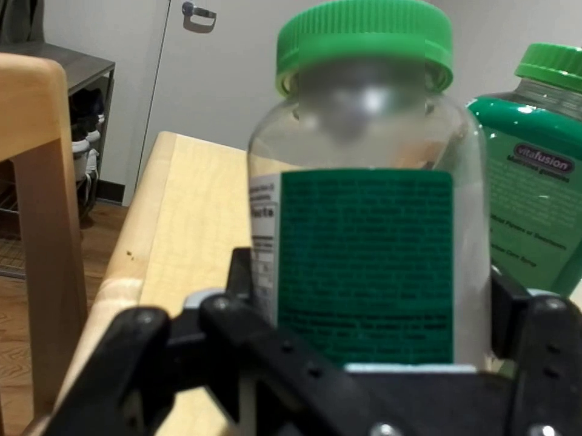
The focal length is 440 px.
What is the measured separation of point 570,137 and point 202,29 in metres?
1.973

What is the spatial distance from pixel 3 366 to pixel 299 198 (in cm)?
136.8

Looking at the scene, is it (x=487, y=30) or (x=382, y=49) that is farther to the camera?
(x=487, y=30)

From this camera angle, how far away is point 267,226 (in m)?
0.125

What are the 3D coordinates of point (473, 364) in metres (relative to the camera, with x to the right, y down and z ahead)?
(0.048, 0.038, 0.119)

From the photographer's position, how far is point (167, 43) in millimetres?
1940

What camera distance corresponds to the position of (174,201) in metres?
0.409

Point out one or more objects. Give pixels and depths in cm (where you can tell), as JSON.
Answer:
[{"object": "clear bottle", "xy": [366, 260]}, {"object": "full green bottle", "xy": [561, 175], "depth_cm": 21.2}]

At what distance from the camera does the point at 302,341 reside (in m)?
0.096

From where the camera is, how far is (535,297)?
127 millimetres

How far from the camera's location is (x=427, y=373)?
0.315 feet

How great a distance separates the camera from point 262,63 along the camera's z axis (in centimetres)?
206.4

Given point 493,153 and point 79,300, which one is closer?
point 493,153

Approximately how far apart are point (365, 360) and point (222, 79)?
209.4cm

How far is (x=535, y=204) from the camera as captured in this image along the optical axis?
0.720 ft

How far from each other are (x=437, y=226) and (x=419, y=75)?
45mm

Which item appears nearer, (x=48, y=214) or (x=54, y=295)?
(x=48, y=214)

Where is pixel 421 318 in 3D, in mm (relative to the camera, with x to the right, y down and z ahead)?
(32, 25, 112)
